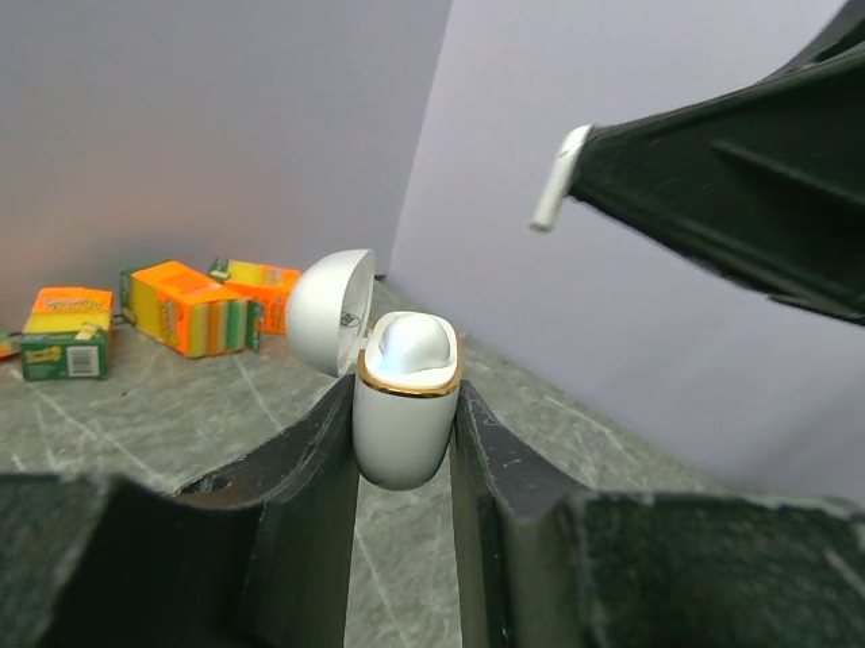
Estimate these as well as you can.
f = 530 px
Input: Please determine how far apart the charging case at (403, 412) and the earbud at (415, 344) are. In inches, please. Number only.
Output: 0.6
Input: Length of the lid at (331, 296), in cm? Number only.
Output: 3.0
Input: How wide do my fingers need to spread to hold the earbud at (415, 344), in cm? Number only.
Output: 1.5
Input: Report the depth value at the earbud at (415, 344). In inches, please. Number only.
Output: 4.3
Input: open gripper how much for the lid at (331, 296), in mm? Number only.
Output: 21
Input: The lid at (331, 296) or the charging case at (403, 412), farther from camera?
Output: lid
